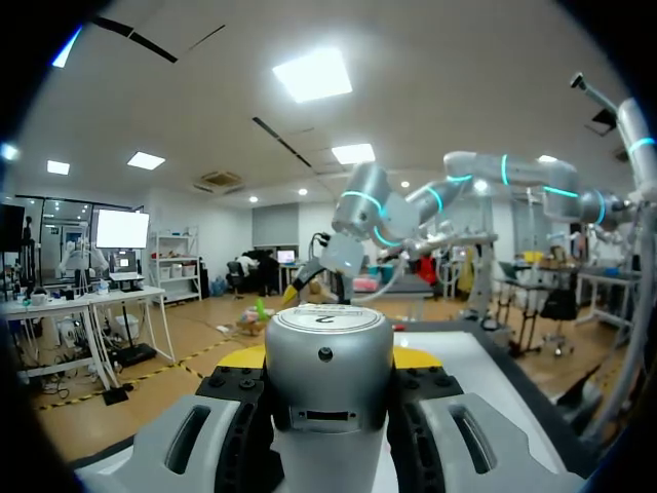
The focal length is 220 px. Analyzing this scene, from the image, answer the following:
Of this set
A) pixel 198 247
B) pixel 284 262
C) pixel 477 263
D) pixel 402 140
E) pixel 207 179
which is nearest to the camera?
pixel 477 263

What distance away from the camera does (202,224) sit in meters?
4.553

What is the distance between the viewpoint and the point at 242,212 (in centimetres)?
562.6

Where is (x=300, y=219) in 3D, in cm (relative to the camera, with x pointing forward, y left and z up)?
(538.7, 83.3, 86.7)

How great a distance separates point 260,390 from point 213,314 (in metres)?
3.879

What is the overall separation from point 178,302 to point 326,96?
460.6 centimetres

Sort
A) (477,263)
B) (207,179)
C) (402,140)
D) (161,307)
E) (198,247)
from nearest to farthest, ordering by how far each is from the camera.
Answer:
(161,307) → (477,263) → (402,140) → (207,179) → (198,247)

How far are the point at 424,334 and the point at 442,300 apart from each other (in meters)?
3.897

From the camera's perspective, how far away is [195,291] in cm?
423.7

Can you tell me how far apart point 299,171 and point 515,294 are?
4.559 m

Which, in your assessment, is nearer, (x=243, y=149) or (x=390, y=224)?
(x=390, y=224)

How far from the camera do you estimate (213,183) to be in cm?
392.2

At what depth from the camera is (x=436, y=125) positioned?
2223 millimetres

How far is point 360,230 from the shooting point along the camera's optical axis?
0.458m

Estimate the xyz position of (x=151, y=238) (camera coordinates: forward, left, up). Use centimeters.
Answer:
(336.0, 379.7, 31.3)

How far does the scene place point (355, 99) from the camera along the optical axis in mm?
1879

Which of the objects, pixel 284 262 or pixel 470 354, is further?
pixel 284 262

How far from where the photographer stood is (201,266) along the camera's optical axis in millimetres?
4434

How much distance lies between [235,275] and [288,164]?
300.7 centimetres

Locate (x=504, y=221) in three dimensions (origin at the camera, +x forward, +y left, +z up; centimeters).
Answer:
(392.9, -403.7, 76.6)

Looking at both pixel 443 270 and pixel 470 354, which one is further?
pixel 443 270

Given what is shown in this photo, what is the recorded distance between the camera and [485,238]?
174.4 centimetres

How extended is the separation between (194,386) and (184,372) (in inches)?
10.75
